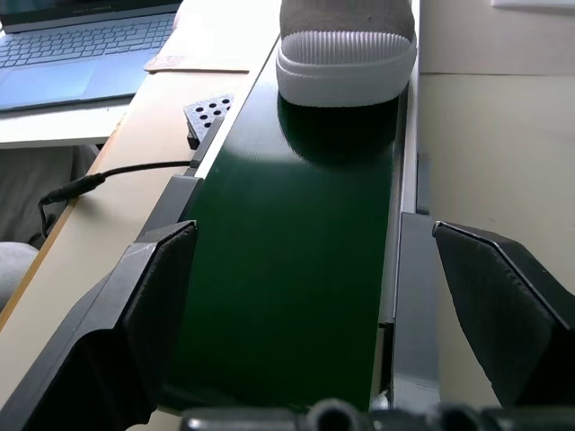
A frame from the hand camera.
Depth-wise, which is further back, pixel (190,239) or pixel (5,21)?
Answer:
Pixel (5,21).
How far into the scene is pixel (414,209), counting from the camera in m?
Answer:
0.148 m.
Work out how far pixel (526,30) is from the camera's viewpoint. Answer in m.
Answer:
0.347 m.
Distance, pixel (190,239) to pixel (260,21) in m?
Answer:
0.359 m.
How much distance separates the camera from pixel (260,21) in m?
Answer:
0.382 m.
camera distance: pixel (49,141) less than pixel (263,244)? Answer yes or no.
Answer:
No.
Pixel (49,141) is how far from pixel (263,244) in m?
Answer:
0.421 m.
